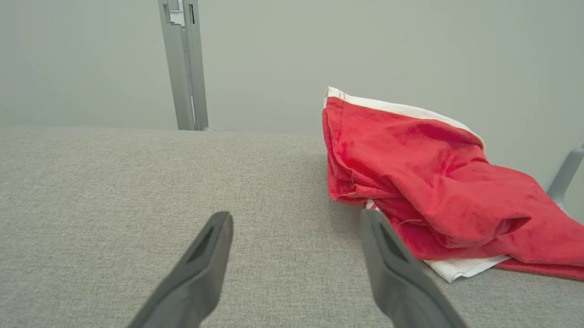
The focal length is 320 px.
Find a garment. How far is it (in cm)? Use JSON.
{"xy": [469, 210], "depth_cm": 22.4}
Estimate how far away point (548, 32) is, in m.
0.608
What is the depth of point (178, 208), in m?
0.285
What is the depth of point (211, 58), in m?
0.618
